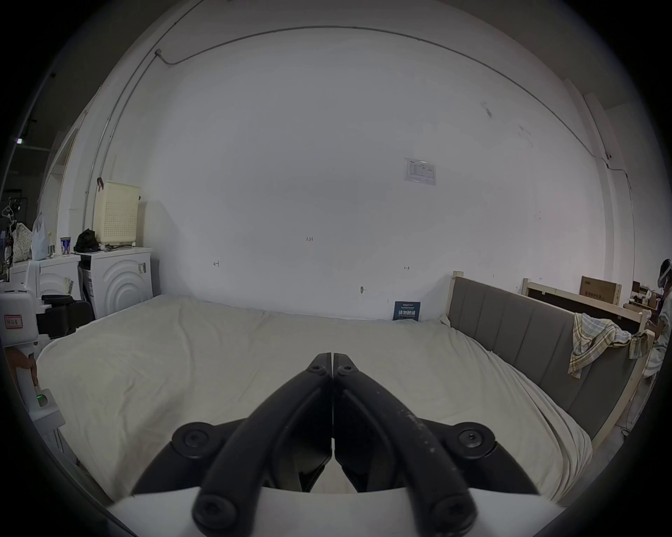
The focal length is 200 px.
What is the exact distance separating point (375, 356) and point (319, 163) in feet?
3.626

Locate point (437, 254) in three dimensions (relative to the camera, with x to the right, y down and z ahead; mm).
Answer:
(652, -94, 1177)

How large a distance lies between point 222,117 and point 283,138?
1.979ft

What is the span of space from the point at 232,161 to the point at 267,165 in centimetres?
27.0

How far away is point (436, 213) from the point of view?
1148mm

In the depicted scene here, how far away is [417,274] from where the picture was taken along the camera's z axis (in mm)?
1191

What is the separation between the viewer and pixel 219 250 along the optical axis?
3.864ft

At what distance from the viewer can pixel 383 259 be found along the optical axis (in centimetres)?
118.2

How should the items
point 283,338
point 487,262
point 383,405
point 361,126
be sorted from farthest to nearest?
point 487,262 → point 361,126 → point 283,338 → point 383,405

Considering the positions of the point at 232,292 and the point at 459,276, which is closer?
the point at 459,276

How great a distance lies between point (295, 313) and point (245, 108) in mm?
1534

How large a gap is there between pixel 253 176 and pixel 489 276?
5.903 feet

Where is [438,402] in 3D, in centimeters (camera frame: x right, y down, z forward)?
(30.0, 39.2, 44.9)

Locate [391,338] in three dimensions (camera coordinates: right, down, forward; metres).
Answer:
(0.263, 0.336, 0.896)

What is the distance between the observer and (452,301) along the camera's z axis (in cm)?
108.7

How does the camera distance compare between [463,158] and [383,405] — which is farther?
[463,158]

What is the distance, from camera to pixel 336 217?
1.156 m

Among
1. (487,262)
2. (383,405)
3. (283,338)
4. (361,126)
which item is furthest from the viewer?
(487,262)

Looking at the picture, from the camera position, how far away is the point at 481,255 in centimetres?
117.5

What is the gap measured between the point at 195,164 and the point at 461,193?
6.336 feet

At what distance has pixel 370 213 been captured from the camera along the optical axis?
115.2 cm

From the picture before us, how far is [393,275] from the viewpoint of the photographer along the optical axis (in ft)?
3.911
